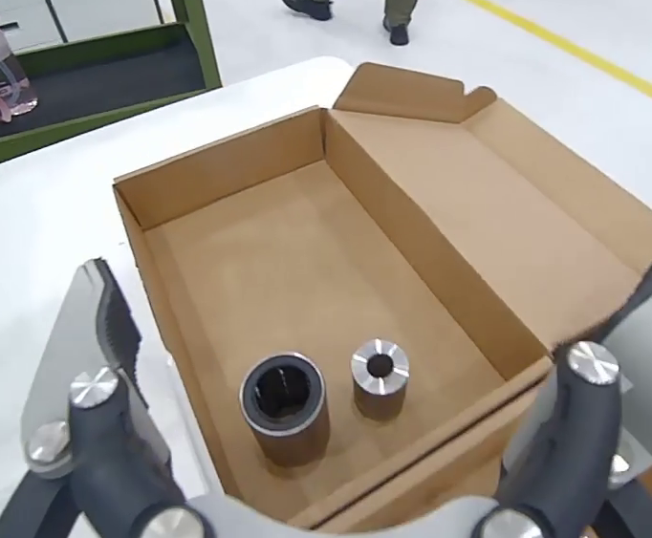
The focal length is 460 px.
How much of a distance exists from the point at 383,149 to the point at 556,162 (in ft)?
0.713

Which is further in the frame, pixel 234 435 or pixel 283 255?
pixel 283 255

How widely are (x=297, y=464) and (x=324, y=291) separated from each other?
0.138 meters

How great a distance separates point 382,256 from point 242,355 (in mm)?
146

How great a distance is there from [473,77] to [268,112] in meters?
1.383

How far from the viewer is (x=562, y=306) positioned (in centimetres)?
31.1

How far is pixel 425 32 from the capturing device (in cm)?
189.4

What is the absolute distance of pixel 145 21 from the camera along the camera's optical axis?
5.617ft

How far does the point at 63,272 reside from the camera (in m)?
0.437

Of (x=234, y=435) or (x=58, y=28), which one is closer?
(x=234, y=435)

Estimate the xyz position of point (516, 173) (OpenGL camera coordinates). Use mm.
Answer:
(210, 107, -490)

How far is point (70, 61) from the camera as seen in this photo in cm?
101.4

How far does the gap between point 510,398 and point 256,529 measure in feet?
0.787

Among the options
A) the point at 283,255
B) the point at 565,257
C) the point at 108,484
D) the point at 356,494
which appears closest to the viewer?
the point at 108,484

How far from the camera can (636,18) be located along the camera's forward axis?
188.4 centimetres

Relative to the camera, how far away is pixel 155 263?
428 mm

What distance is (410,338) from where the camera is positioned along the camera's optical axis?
1.194ft

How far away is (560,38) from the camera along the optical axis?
5.931 ft

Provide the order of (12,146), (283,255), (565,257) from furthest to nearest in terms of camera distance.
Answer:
1. (12,146)
2. (283,255)
3. (565,257)

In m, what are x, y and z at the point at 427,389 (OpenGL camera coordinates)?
(0.073, -0.089, -0.340)

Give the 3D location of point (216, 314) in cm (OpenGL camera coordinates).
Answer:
(-9.4, -3.8, -39.4)

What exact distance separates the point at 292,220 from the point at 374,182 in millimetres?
90

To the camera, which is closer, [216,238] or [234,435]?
[234,435]
